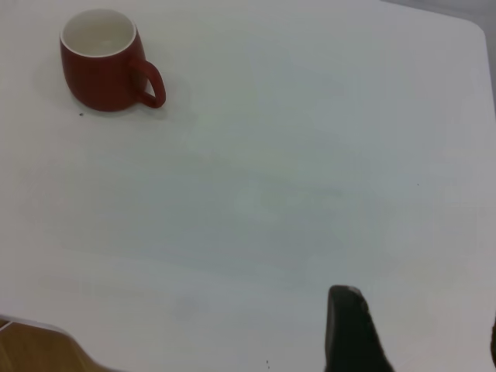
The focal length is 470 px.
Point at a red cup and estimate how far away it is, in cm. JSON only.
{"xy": [101, 62], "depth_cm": 51.2}
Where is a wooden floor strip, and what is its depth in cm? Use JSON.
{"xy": [31, 353], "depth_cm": 45.1}
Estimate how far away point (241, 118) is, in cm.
59.6
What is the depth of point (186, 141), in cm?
57.1
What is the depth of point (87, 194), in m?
0.524
